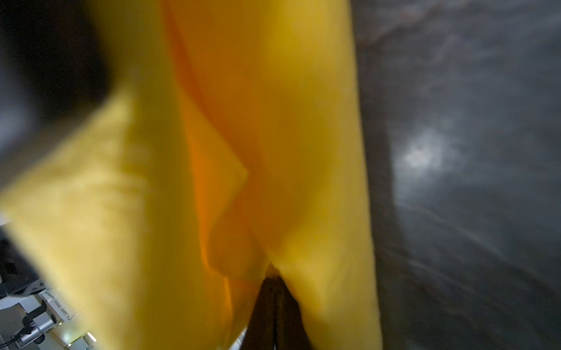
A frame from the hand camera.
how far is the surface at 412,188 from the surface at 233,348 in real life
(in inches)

5.6 in

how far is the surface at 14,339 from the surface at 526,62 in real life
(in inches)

39.3 in

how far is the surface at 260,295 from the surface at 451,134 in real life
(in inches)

2.9 in

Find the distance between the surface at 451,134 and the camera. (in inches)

1.4 in

